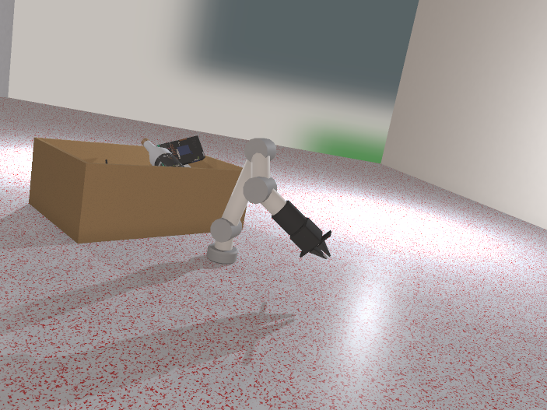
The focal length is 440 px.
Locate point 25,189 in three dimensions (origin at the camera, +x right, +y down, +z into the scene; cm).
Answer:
(-90.6, -5.7, 160.0)

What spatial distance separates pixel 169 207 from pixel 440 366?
861 mm

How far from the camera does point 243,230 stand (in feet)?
5.283

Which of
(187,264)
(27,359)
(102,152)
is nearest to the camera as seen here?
(27,359)

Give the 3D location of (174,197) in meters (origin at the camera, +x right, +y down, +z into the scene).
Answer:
(-0.306, -0.022, 1.366)

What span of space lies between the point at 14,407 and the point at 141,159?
119.4 centimetres

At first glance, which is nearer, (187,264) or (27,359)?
(27,359)

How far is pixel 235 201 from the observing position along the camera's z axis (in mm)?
1211

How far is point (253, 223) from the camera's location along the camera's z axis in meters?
1.734

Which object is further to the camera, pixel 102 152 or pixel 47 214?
pixel 102 152

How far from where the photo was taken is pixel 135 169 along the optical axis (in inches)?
48.97

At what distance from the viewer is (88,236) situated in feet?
3.935

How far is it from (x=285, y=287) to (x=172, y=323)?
0.369 meters

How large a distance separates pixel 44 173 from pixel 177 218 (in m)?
0.424

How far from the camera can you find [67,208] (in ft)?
4.027

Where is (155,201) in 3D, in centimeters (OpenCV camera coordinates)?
(-35.4, -1.2, 131.9)

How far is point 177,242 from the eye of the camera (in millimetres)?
1347

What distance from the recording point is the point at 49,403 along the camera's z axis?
0.602m

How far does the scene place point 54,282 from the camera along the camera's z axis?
0.946 meters

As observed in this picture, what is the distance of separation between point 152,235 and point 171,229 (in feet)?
0.225

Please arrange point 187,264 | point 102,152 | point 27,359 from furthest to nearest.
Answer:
point 102,152 → point 187,264 → point 27,359

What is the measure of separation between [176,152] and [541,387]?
128.0cm
